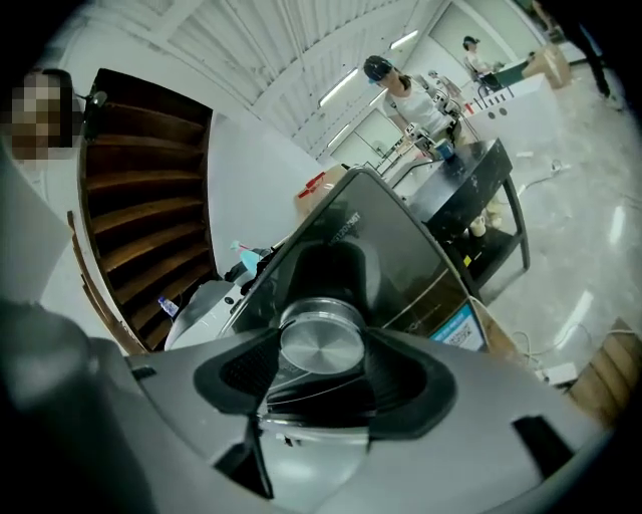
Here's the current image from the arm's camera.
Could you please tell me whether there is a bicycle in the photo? No, there is no bicycle in view.
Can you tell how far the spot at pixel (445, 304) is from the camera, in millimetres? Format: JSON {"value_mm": 96}
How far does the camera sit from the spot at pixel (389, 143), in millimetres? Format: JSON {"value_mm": 5012}
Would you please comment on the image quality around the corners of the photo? The corners are dark and the view is strongly curved, as with a fisheye lens.
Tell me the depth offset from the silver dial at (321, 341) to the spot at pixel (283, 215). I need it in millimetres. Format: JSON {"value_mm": 1441}
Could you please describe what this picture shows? A wide-angle view shows grey and black gripper parts with a round silver piece in front of a dark glossy panel, with brown wooden slats on the left and people in caps near a black cart and counters in a bright white room.
